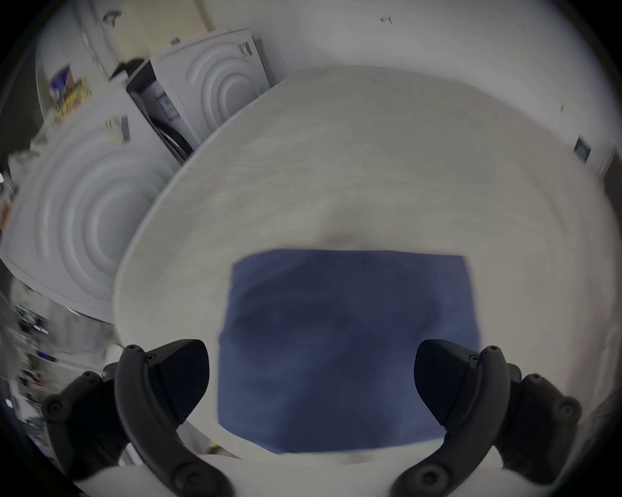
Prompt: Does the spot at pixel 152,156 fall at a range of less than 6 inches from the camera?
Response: no

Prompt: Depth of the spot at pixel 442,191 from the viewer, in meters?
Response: 0.207 meters

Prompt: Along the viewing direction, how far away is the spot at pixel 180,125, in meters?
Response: 0.465 meters

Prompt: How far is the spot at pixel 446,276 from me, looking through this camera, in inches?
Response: 6.4 inches

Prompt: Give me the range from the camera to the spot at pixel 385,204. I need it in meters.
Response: 0.215 meters

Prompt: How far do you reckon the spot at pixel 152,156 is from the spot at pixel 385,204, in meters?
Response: 0.636 meters

